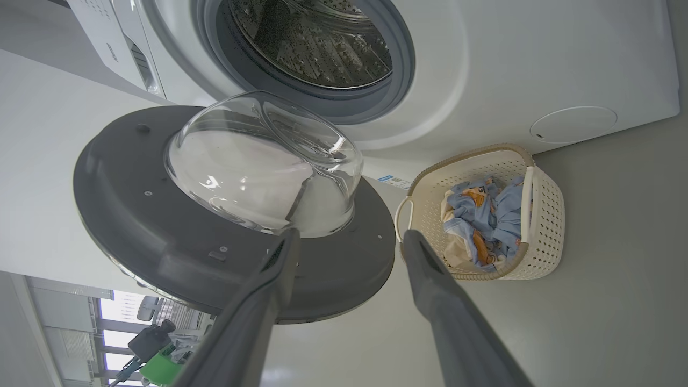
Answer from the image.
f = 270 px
The direct distance between the surface at (98, 230) and the surface at (121, 159) works out to 8.5 centimetres.
Of the surface at (98, 230) and the surface at (609, 238), the more distant from the viewpoint is the surface at (609, 238).
Of the surface at (489, 77) and the surface at (539, 314), the more remote from the camera is the surface at (539, 314).
Looking through the camera, the surface at (121, 159) is about 27.6 centimetres away.
The surface at (544, 195) is at a depth of 36.4 centimetres.
The straight-line distance between the surface at (489, 77) and the surface at (544, 195) is 18.4 centimetres.
The range from the camera to the surface at (373, 126) is 51.9 centimetres.
